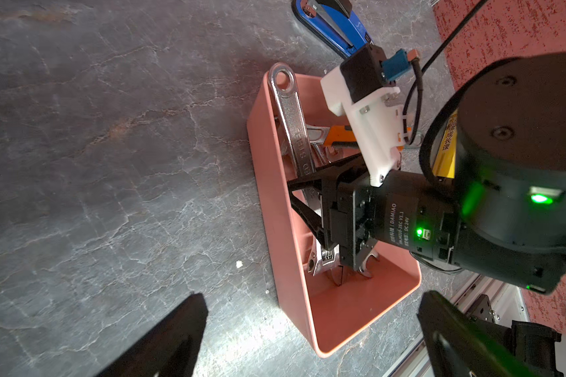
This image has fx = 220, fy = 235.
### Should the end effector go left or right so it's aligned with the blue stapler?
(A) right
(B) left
(A)

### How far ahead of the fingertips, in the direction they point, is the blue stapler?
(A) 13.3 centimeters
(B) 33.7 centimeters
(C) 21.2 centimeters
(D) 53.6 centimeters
(B)

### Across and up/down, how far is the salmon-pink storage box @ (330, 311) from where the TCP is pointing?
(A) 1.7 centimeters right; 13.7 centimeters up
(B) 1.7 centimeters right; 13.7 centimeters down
(B)

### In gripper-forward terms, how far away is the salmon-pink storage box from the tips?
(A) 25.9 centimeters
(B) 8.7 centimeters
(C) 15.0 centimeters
(B)

